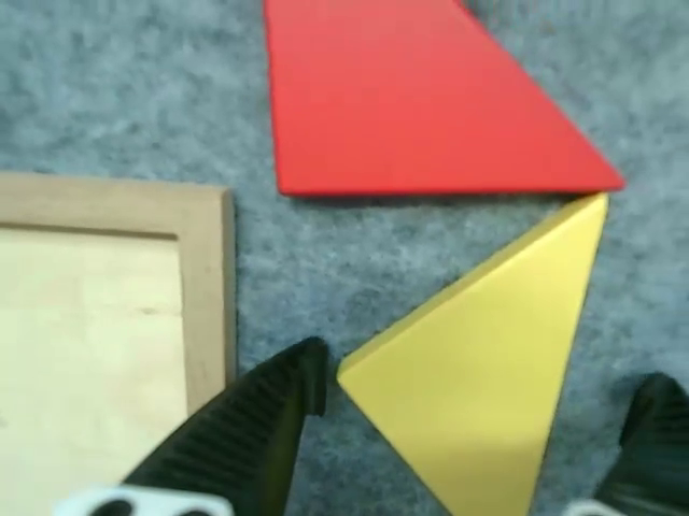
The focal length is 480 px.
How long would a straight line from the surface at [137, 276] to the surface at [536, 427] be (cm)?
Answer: 9.6
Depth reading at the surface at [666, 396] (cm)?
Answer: 9.6
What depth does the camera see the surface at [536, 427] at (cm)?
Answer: 10.8
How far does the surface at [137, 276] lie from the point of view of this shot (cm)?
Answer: 11.0
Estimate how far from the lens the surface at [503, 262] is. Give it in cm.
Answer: 9.8
